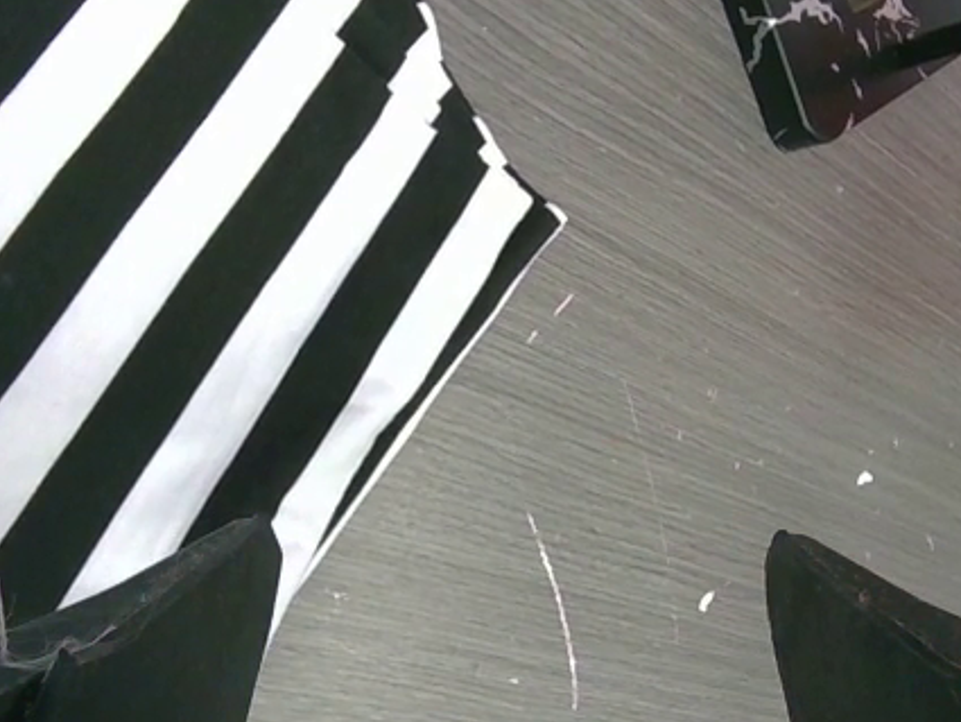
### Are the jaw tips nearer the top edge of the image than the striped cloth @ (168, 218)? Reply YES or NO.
NO.

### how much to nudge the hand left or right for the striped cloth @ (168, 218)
Roughly 0.096 m left.

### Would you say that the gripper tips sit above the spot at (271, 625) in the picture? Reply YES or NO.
YES.

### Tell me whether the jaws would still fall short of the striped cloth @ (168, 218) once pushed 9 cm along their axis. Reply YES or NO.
YES

